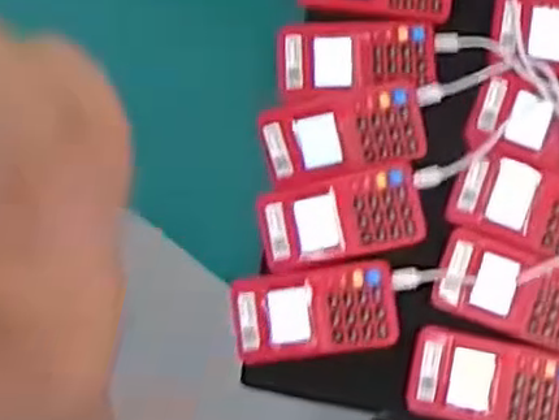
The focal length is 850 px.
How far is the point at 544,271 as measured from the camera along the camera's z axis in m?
0.62

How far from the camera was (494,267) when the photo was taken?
627mm

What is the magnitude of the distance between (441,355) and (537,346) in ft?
0.23

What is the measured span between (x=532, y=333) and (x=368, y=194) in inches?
6.17

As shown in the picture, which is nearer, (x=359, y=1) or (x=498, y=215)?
(x=359, y=1)

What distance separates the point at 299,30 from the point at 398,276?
0.20 meters

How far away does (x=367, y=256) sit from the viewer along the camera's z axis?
2.071 ft

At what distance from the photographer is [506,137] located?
633 millimetres

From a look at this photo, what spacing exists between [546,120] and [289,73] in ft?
0.66

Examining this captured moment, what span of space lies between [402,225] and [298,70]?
0.14 m

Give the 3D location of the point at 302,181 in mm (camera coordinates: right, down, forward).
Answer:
(18, -22, 653)

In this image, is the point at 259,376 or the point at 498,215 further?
the point at 498,215

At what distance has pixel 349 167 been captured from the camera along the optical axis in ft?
2.11

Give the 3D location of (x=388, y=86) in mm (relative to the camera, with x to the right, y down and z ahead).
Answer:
(84, -94, 640)

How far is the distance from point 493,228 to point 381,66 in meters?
0.15

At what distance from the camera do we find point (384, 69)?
648 millimetres

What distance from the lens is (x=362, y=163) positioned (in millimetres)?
642

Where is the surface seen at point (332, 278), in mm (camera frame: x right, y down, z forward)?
(40, 50, 633)

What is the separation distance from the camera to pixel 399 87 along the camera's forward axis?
0.63 m

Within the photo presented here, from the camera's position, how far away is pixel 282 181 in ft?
2.13

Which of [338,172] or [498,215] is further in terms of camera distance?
[498,215]
